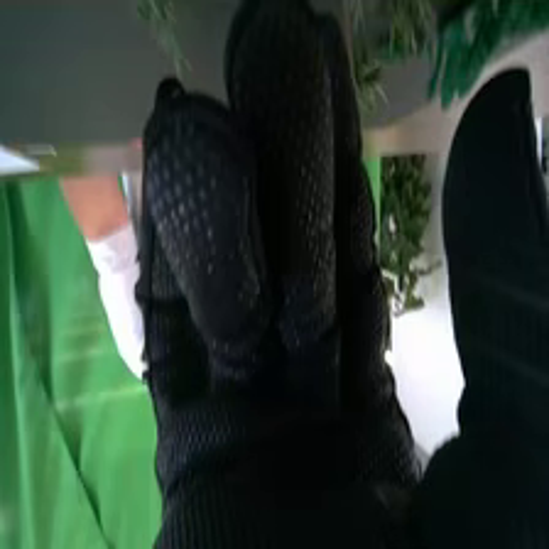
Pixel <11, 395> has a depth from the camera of 1.13 m.
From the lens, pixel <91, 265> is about 1.19 m away.
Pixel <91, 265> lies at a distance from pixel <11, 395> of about 0.42 m.
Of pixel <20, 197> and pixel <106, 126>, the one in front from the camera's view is pixel <106, 126>.
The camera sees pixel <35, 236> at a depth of 1.13 m.
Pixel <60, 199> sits 1.15 m from the camera.
